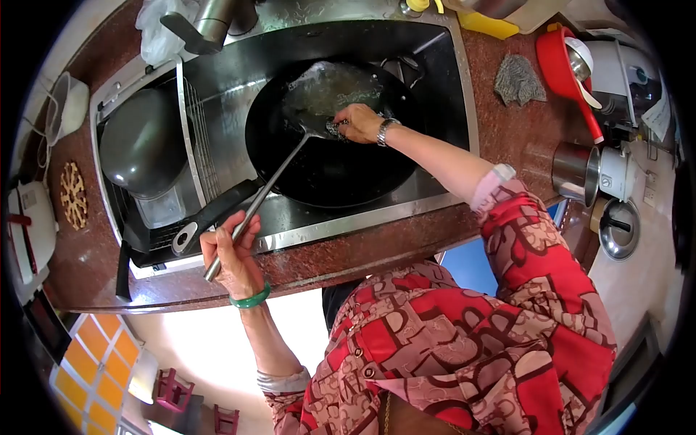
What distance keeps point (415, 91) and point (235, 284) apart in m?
0.453

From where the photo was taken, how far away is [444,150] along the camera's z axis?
278 millimetres

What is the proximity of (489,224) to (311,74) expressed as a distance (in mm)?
431

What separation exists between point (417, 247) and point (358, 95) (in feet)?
1.100

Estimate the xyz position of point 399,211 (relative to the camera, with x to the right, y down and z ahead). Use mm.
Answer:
(79, -10, 351)

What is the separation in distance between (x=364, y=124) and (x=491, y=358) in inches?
13.55

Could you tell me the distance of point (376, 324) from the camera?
0.763ft

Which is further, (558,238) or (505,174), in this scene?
(505,174)

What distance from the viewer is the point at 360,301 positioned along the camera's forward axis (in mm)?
375

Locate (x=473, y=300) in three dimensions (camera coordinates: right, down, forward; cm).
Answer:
(11.2, 7.5, 16.9)

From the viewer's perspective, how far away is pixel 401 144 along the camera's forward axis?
1.037 ft

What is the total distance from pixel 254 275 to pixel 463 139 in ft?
1.335

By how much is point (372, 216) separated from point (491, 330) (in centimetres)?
24.1

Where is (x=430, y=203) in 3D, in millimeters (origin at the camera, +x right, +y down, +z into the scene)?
(138, -23, 361)

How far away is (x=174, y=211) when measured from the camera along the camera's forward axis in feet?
0.974

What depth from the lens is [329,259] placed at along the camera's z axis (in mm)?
362

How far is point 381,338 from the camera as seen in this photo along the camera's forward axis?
0.685ft

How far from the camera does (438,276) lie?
0.411 metres

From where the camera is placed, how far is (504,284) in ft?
0.573
